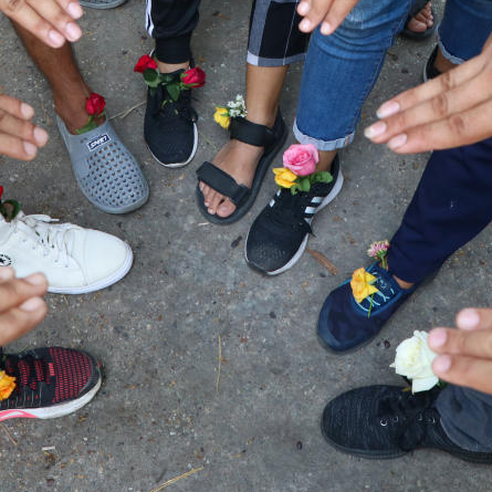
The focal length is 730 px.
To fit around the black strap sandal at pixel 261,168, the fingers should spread 9.9 cm.
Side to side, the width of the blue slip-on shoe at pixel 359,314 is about 8.7 cm.
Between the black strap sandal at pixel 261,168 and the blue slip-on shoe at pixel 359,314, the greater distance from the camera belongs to the black strap sandal.
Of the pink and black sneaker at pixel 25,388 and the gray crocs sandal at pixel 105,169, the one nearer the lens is the pink and black sneaker.
